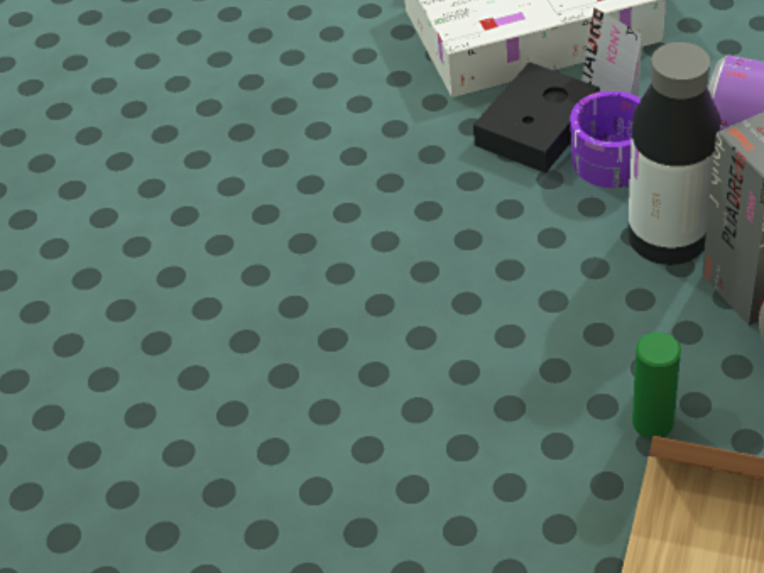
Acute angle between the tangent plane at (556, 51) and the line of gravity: 0 deg
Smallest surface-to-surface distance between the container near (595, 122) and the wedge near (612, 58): 1.3 centimetres
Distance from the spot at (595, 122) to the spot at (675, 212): 11.6 centimetres
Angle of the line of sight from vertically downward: 42 deg
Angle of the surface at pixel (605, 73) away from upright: 11 deg
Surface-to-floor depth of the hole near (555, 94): 0.4 centimetres
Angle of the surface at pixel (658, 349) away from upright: 90 deg
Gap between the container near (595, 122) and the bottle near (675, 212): 2.2 centimetres
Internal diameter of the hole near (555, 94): 1.6 centimetres
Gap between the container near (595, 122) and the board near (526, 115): 0.5 centimetres
